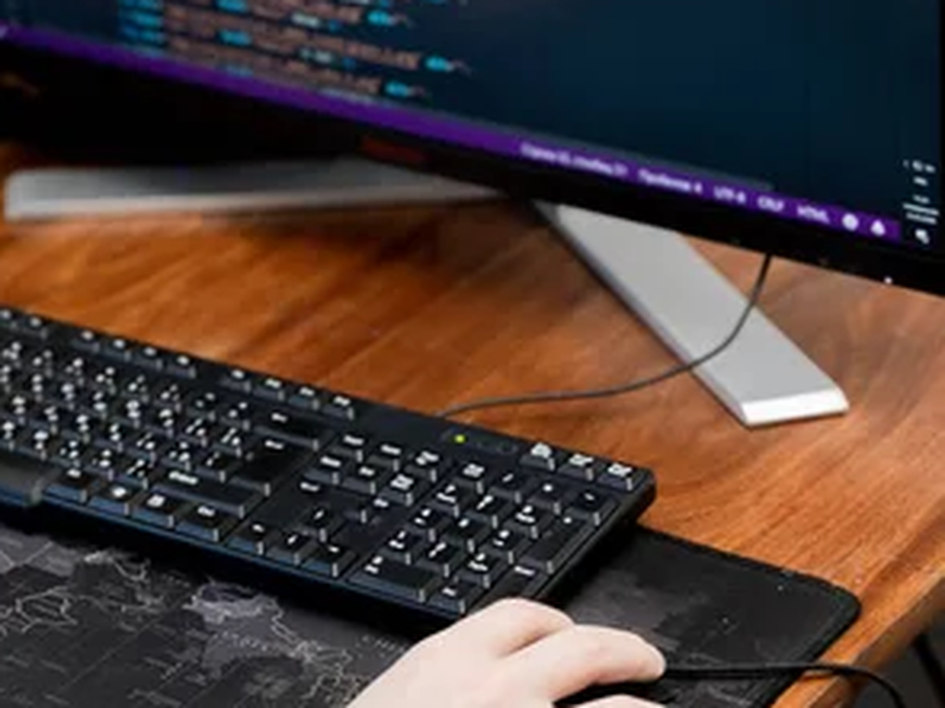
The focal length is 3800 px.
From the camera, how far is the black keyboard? 1.8 metres
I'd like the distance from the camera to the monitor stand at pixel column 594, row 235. 2.0 metres
